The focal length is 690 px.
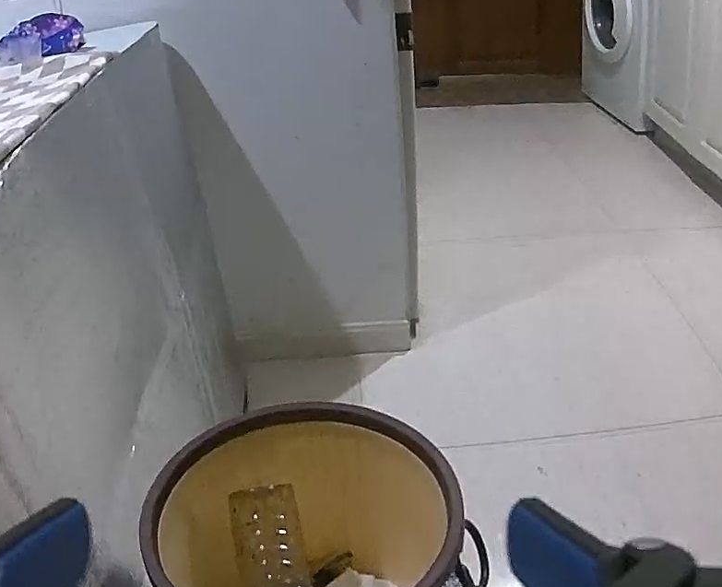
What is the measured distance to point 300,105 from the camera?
1.209m

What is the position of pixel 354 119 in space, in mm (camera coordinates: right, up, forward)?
(-9, 318, 1229)

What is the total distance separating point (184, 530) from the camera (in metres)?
0.549

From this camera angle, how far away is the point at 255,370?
4.788ft

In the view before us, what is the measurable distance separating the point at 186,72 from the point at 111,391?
686 millimetres

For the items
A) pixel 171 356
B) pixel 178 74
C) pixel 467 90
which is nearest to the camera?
pixel 171 356

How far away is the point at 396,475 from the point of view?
57.9 cm

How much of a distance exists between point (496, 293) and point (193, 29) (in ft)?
3.096

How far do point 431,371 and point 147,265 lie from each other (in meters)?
0.732

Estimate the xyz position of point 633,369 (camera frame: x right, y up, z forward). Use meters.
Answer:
(0.586, -0.154, 1.391)

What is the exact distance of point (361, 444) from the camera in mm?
595

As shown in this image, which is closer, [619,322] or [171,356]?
[171,356]

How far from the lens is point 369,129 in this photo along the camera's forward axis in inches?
48.92

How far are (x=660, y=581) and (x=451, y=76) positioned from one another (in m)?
3.379

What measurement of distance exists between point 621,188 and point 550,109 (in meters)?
0.851

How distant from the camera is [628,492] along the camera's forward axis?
1111 mm

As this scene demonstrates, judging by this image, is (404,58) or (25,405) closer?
(25,405)

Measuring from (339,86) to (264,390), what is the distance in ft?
2.067

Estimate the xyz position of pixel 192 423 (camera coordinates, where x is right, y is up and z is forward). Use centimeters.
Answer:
(-24.9, -19.2, 98.5)

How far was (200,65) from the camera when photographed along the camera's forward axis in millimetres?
1158

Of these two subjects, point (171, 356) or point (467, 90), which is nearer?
point (171, 356)

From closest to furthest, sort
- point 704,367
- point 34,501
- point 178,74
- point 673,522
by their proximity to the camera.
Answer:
point 34,501
point 673,522
point 178,74
point 704,367

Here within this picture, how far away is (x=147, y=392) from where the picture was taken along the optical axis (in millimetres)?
815
